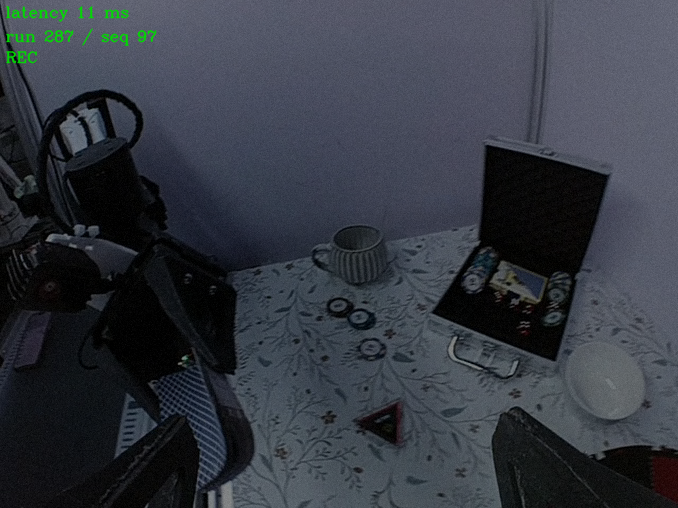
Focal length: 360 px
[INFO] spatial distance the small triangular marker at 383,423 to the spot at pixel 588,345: 28.7 centimetres.
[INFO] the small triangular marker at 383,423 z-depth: 41.3 centimetres.
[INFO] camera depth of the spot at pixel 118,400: 45.4 centimetres.
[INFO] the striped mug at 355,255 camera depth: 58.2 centimetres.
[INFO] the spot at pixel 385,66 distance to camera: 59.2 centimetres.
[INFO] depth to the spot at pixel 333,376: 48.3 centimetres.
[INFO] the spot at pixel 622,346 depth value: 43.8 centimetres.
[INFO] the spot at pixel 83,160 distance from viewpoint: 22.3 centimetres.
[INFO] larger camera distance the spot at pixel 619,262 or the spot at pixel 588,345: The spot at pixel 619,262.
